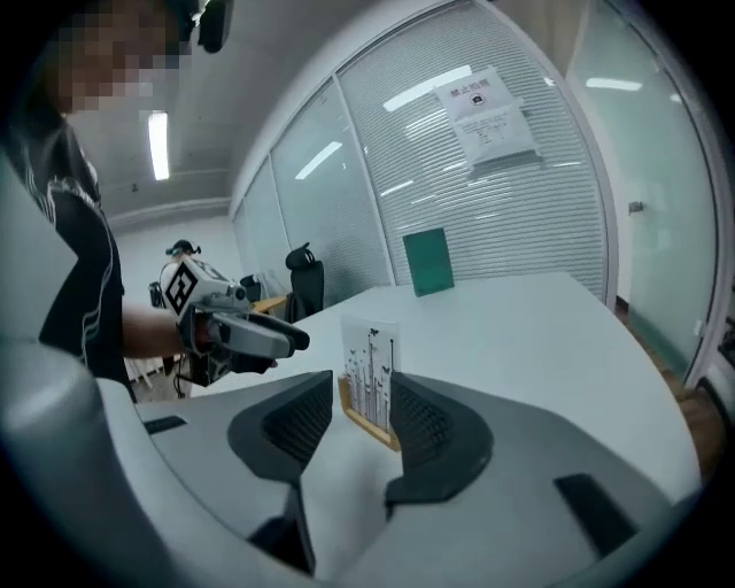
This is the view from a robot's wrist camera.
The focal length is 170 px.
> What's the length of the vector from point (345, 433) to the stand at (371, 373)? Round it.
About 10 cm apart.
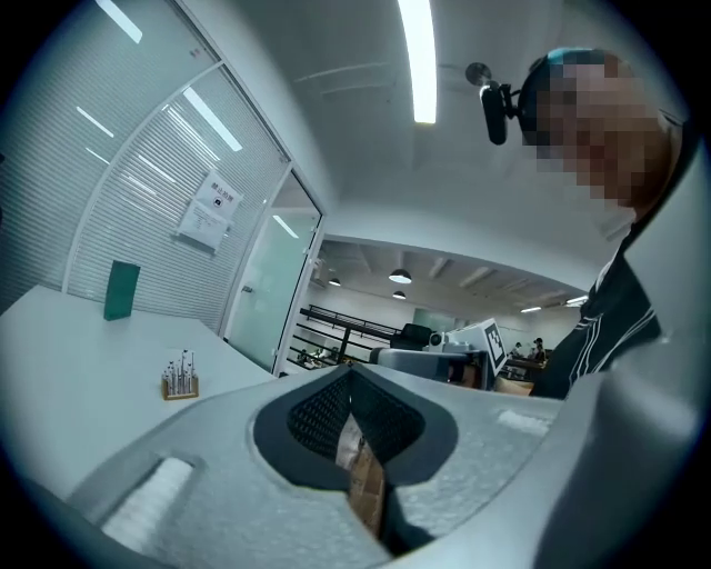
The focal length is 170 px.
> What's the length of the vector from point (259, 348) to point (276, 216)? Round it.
About 193 cm apart.
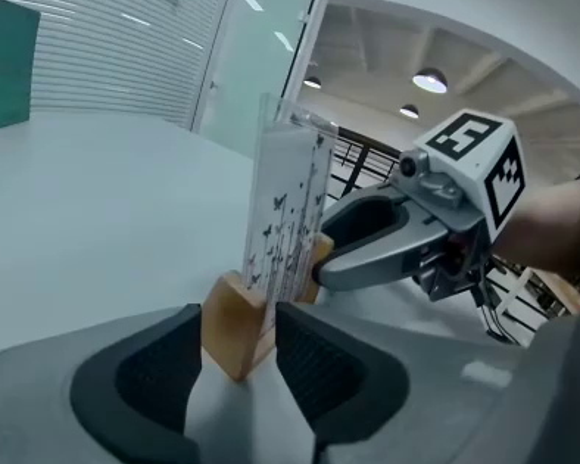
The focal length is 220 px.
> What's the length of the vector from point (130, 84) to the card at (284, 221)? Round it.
About 83 cm apart.
